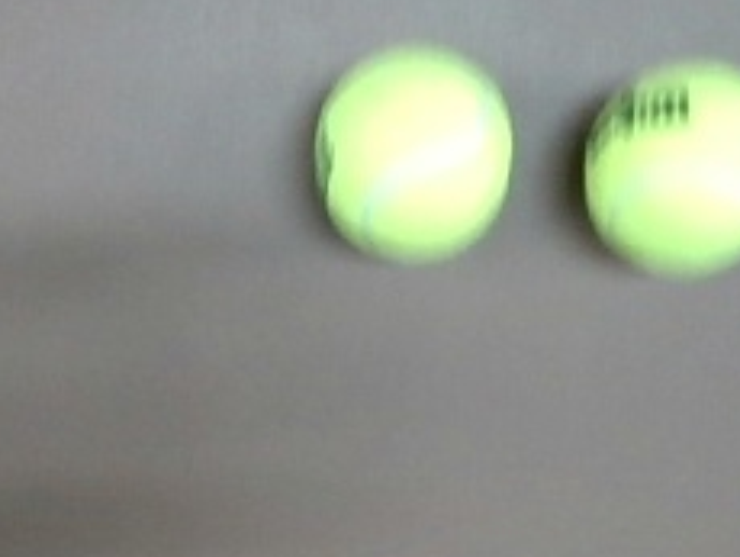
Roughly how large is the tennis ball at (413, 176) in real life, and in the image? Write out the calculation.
True size: about 7.2 cm
Edge pixels: (413, 46), (413, 262)
Size in the image = 262 - 46 = 216 px
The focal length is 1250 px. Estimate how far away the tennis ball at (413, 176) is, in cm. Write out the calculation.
Distance = focal length * true size / size in the image = 1250 * 7.2 / 216 = 41.7 cm
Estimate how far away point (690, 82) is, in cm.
41.1
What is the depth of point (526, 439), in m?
0.487
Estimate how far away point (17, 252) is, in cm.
46.9
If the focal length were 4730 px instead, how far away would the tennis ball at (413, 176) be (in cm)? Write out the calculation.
Distance = focal length * true size / size in the image = 4730 * 7.2 / 216 = 157.7 cm
